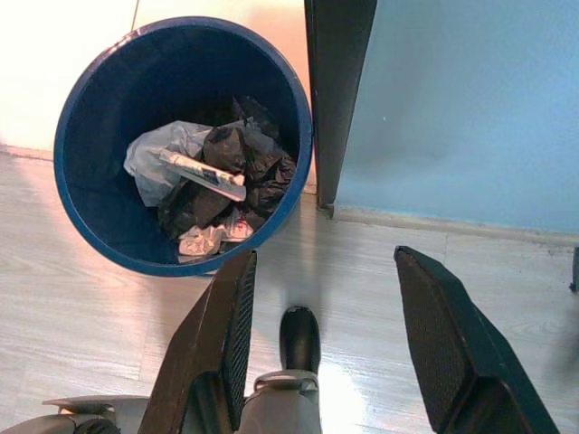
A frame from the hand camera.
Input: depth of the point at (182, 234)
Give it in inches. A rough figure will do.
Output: 22 in.
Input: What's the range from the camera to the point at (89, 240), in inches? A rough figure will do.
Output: 16 in.
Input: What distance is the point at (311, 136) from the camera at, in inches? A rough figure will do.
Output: 15 in.
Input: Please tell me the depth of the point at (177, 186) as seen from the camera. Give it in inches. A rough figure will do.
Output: 21 in.
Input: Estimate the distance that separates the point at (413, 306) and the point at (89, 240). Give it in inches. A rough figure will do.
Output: 15 in.
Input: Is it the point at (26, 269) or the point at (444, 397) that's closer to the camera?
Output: The point at (444, 397).
